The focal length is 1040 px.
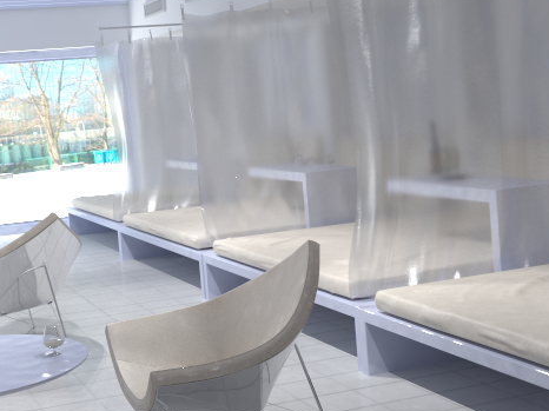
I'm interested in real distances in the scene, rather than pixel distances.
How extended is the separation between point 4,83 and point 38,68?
47 cm

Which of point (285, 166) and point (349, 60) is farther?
point (285, 166)

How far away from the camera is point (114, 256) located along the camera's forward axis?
9.13m

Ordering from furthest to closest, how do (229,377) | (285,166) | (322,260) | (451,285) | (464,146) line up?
1. (285,166)
2. (322,260)
3. (464,146)
4. (451,285)
5. (229,377)

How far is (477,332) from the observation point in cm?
391

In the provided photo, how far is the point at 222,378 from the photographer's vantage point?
3.26 metres

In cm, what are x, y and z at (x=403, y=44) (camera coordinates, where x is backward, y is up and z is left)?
(-478, 74, -58)

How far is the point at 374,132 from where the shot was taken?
15.5 ft

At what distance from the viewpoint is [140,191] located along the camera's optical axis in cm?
892

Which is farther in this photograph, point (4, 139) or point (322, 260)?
point (4, 139)

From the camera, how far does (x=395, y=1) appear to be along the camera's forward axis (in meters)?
4.75

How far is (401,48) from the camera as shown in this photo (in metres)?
4.78

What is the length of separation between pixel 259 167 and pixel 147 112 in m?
2.27

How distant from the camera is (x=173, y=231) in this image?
24.2 ft

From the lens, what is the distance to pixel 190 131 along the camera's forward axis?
9025mm

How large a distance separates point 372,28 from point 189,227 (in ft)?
10.2

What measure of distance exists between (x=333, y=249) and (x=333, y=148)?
138cm

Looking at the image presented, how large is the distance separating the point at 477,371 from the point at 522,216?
86cm

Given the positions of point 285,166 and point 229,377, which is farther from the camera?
point 285,166

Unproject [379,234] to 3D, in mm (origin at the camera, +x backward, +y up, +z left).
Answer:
(-4764, -132, -473)

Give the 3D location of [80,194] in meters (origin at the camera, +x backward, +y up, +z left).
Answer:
(-13.31, 0.14, 2.49)

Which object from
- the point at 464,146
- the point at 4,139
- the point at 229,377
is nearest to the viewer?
the point at 229,377

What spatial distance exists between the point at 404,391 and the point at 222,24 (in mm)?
3131
